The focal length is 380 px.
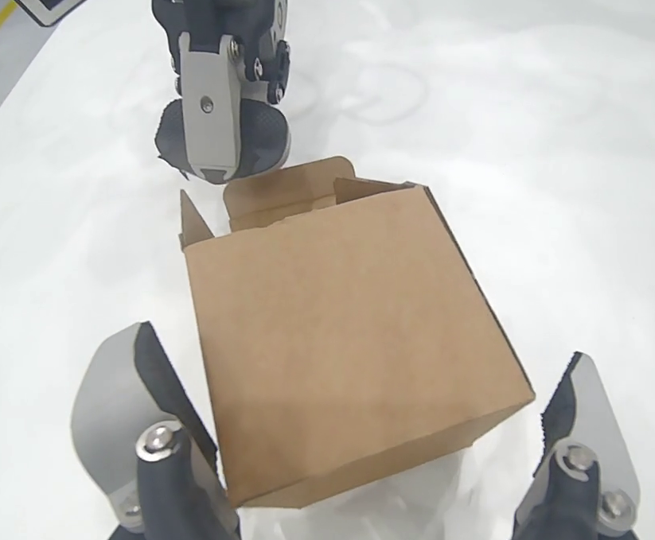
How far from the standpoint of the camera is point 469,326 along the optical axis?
0.319ft

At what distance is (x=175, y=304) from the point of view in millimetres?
215

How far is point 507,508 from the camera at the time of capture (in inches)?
5.35

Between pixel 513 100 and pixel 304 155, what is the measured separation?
0.525 feet

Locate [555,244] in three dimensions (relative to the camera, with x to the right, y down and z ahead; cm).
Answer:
(13.1, -1.6, 21.0)

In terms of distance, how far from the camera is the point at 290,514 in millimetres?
147

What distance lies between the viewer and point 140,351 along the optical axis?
0.093 m

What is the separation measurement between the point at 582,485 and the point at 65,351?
235 millimetres

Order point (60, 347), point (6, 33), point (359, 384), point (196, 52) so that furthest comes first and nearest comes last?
point (6, 33) → point (60, 347) → point (196, 52) → point (359, 384)

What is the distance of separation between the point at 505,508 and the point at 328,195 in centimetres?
18.2

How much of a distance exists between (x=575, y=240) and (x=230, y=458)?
0.217 meters

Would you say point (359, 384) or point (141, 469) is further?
point (359, 384)

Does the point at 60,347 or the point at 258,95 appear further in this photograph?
the point at 60,347

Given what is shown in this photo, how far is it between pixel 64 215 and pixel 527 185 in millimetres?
293

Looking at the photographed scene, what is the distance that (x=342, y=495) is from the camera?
148 millimetres

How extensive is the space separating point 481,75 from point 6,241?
348mm

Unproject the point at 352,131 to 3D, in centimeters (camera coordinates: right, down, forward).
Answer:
(1.8, -9.4, 27.8)

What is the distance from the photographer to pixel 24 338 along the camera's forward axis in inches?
8.42

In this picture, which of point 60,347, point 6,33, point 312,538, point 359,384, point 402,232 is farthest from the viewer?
point 6,33

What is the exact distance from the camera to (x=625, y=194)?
0.226 metres

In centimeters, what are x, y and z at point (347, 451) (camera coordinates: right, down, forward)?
(0.4, 4.3, 8.5)

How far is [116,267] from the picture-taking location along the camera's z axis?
0.768 feet

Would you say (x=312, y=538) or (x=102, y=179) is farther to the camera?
(x=102, y=179)
